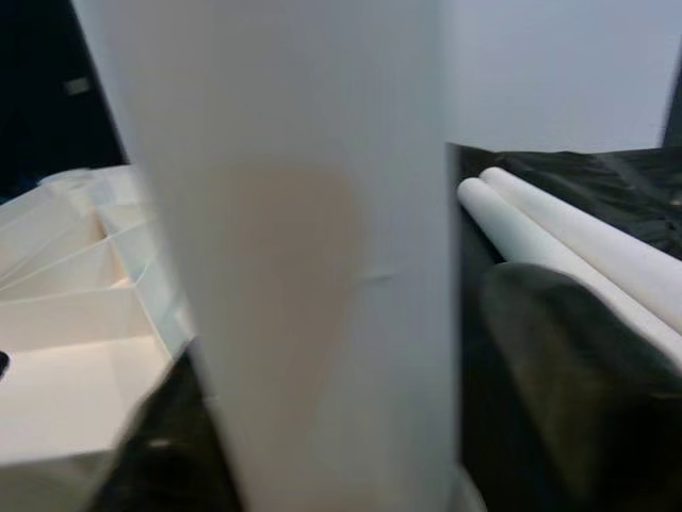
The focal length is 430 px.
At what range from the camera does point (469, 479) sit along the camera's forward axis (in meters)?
0.070

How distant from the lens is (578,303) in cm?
6.9

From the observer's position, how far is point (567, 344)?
6.5 cm

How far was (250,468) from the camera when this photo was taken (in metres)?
0.062

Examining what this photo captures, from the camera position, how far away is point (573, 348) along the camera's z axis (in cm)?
6.4
